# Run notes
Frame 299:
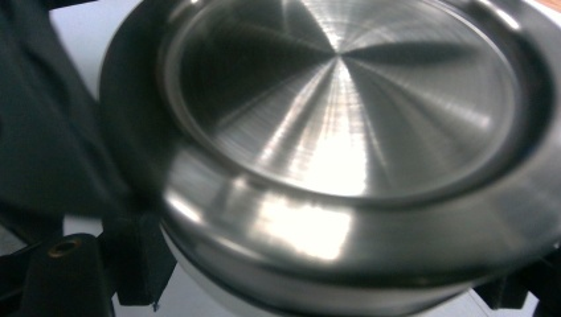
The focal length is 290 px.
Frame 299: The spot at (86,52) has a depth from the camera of 0.29 m.
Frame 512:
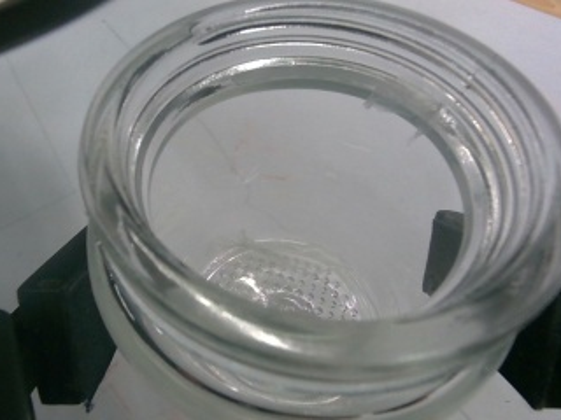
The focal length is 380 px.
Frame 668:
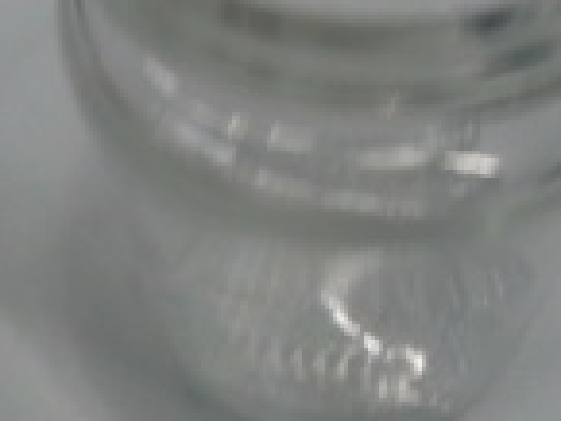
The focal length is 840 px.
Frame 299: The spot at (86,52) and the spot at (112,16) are 0.06 m apart.
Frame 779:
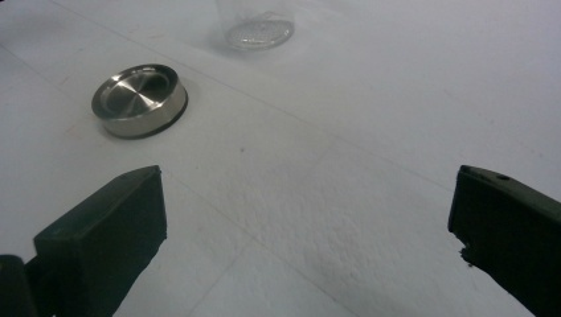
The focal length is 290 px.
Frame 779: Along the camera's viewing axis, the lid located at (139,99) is 0.23 m out.
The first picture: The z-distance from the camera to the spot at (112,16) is 0.32 m.
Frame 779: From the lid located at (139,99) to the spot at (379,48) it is 0.22 m.
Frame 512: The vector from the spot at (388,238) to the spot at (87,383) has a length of 0.17 m.
